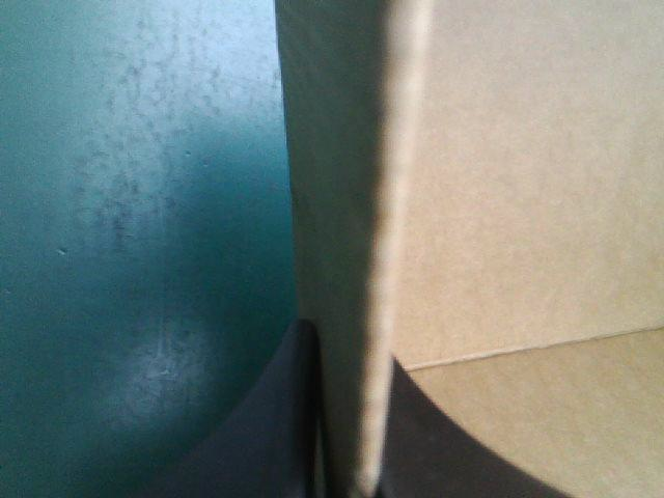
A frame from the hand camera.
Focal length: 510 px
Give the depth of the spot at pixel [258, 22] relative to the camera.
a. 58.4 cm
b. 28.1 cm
b.
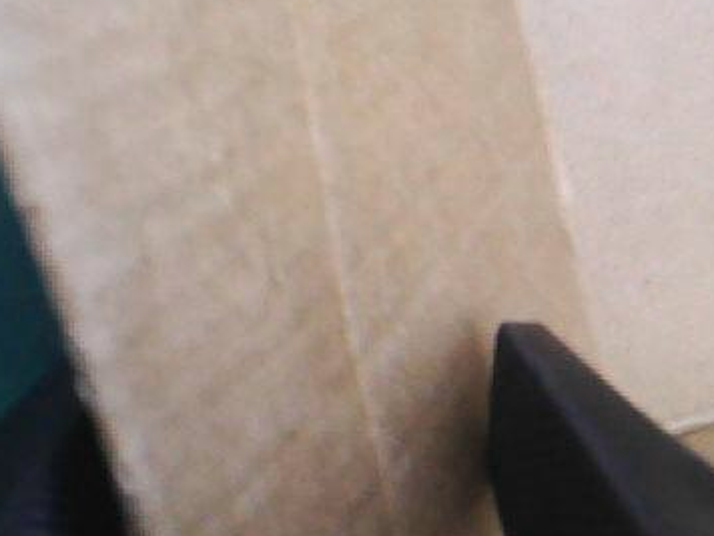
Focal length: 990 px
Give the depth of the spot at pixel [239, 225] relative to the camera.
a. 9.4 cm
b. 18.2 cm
a.
